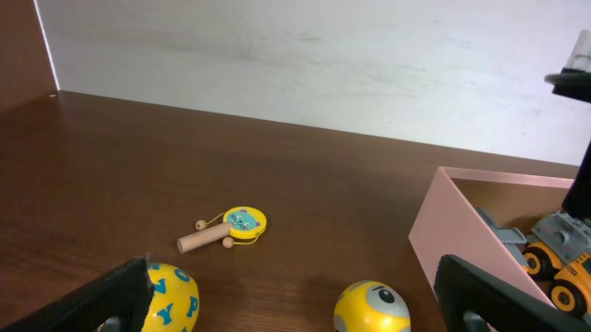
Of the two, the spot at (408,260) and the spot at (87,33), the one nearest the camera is the spot at (408,260).
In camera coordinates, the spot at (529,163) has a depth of 0.602 metres.
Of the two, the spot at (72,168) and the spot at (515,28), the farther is the spot at (515,28).
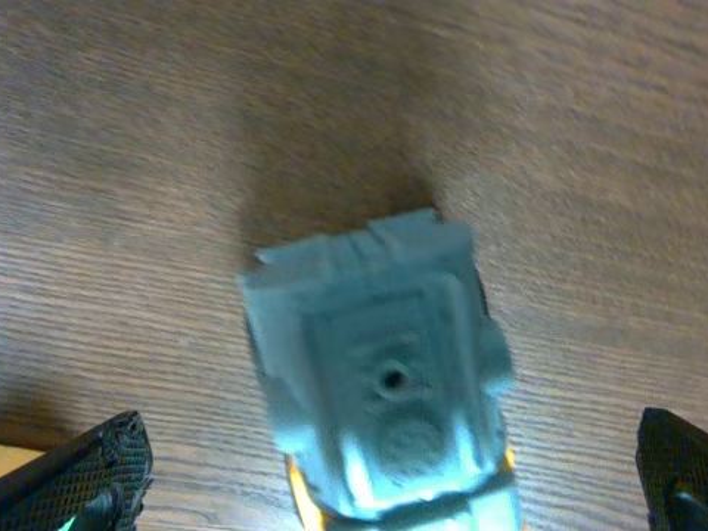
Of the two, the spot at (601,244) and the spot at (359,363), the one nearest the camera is the spot at (359,363).
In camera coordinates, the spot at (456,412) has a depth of 0.086 metres.
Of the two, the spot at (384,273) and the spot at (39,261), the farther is the spot at (39,261).
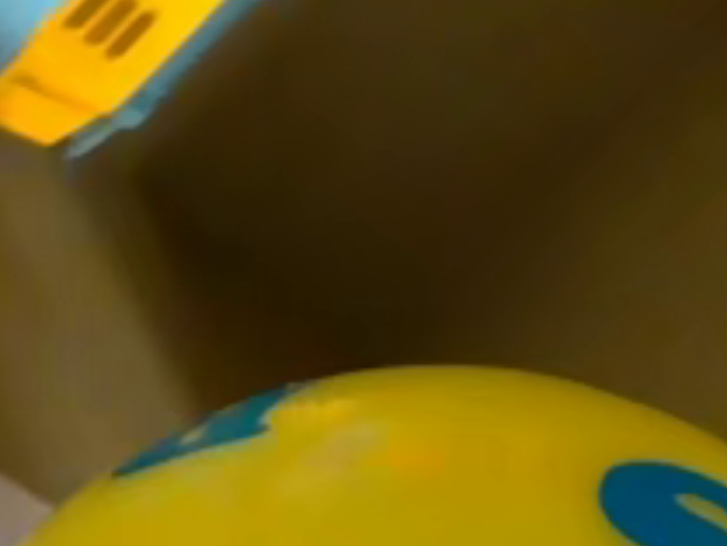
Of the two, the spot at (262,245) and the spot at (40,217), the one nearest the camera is the spot at (40,217).
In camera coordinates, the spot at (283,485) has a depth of 0.064 metres.
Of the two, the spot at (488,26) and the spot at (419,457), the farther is the spot at (488,26).
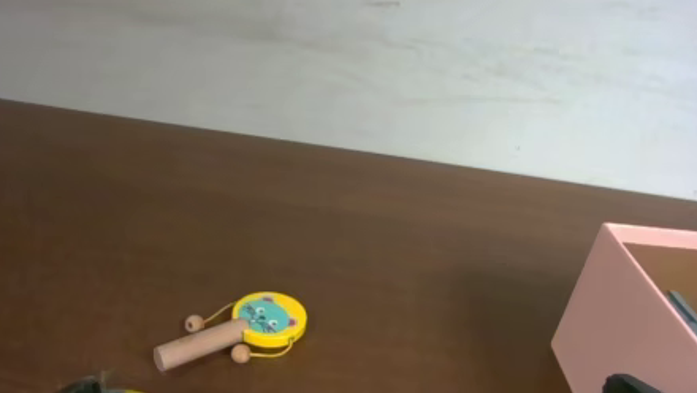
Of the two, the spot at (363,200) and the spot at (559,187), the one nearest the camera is the spot at (363,200).
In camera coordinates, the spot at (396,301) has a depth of 0.386 metres.
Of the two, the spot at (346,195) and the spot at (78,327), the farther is the spot at (346,195).
